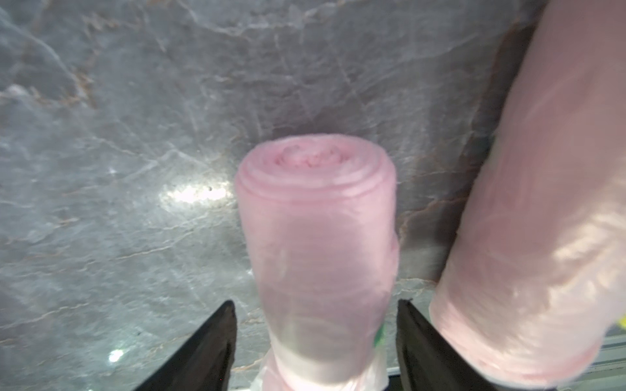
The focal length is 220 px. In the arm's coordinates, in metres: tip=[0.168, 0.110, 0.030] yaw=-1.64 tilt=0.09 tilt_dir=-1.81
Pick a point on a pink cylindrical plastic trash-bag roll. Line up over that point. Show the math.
Pink cylindrical plastic trash-bag roll: at (529, 300)
Where the gripper would land: (315, 315)
Error right in the image: about 0.070 m
Error up in the image: about 0.025 m
Image right, in the arm's axes = (cos(yaw), sin(yaw)) = (cos(-1.64), sin(-1.64)) = (-0.069, -0.998)
Image up, in the arm's axes = (-sin(yaw), cos(yaw)) = (0.998, -0.069)
Move = error right * image right + error up * image up = 0.070 * (-0.069, -0.998) + 0.025 * (0.998, -0.069) = (0.020, -0.072) m
Target = tip + move = (0.168, 0.110) + (0.020, -0.072) = (0.188, 0.038) m
Length of the move = sqrt(0.020^2 + (-0.072)^2) = 0.075 m
Lined up already (within 0.02 m)? 0.075 >= 0.02, so no
